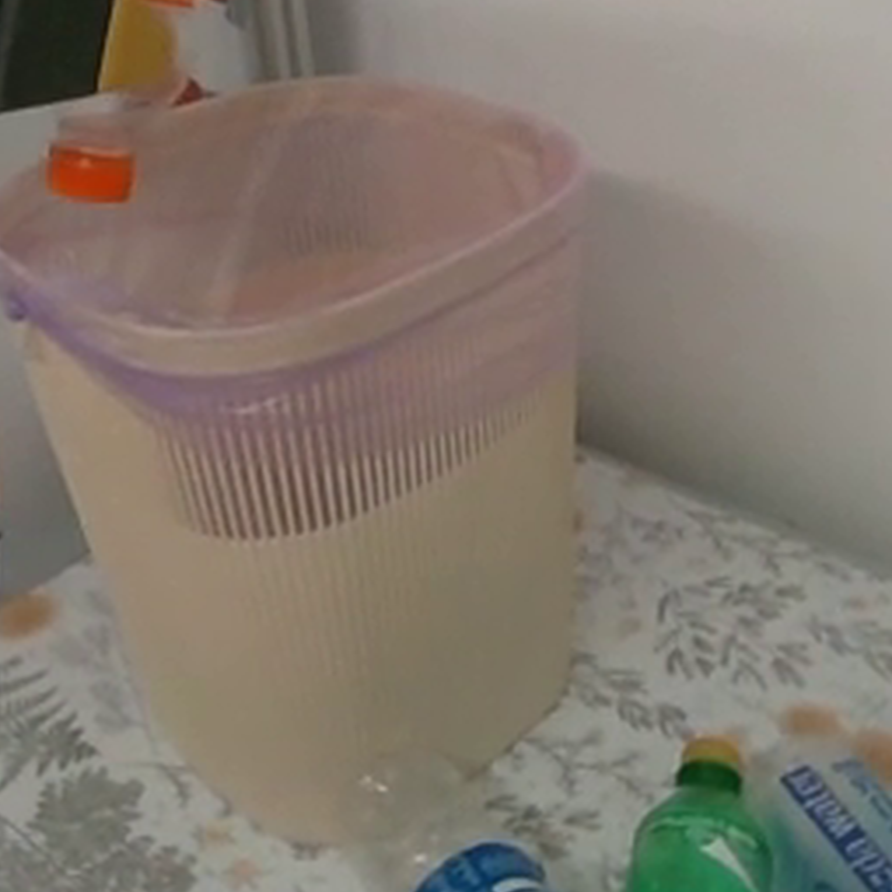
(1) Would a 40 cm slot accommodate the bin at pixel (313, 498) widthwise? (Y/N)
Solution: Y
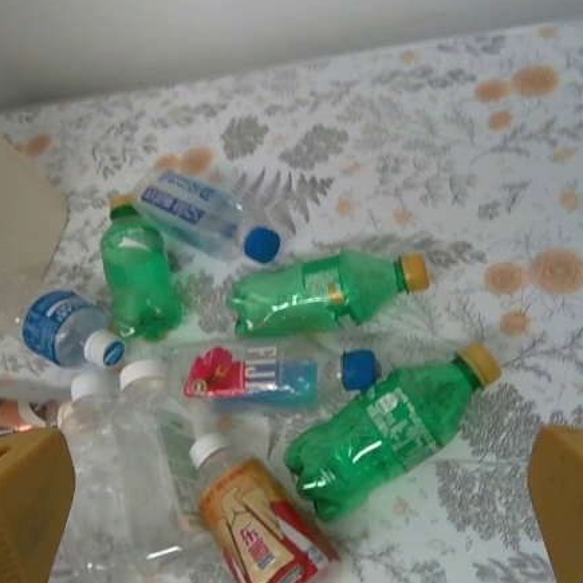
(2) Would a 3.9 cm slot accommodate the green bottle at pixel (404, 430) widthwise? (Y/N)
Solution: N
